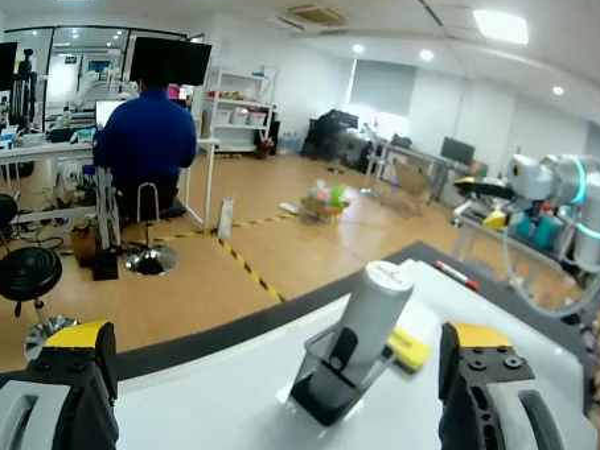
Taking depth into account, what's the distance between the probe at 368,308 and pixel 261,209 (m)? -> 2.66
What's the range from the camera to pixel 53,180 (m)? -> 2.18
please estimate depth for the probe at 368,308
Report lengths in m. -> 0.22
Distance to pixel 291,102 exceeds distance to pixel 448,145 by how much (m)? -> 0.88
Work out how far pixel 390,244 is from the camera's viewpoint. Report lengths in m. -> 2.67
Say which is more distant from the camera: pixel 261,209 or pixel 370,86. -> pixel 370,86
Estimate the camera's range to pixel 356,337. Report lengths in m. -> 0.23
